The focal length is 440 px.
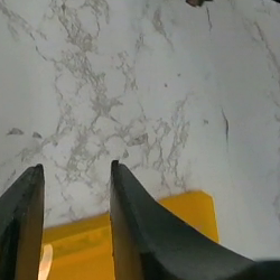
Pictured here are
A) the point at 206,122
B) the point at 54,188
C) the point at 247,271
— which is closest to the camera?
the point at 247,271

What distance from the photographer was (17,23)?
1.321 ft

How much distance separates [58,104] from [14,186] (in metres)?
0.30

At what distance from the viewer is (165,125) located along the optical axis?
0.47m

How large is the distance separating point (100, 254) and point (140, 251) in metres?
0.33

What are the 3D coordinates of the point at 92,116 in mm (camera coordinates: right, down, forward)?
(-47, -24, 427)

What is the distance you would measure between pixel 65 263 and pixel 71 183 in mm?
72

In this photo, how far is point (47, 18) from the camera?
0.42 metres

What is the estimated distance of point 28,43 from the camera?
405mm

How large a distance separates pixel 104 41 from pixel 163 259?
0.40 m

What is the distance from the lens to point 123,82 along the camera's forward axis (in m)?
0.45

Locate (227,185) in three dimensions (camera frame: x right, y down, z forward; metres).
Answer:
(0.093, 0.049, 0.496)

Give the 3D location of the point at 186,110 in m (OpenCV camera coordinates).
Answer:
(0.049, -0.032, 0.485)

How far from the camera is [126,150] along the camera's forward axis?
1.441 ft

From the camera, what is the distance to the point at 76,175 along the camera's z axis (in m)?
0.41

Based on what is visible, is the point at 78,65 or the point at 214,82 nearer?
the point at 78,65

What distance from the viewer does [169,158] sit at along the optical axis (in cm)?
46.4

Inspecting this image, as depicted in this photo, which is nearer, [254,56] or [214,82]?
[214,82]

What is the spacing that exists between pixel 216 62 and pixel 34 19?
0.22 metres

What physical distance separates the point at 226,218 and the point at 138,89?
0.550ft

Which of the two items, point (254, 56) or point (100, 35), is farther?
point (254, 56)

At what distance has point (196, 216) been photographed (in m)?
0.45

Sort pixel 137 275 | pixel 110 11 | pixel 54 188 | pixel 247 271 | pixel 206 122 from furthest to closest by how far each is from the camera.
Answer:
pixel 206 122 → pixel 110 11 → pixel 54 188 → pixel 137 275 → pixel 247 271
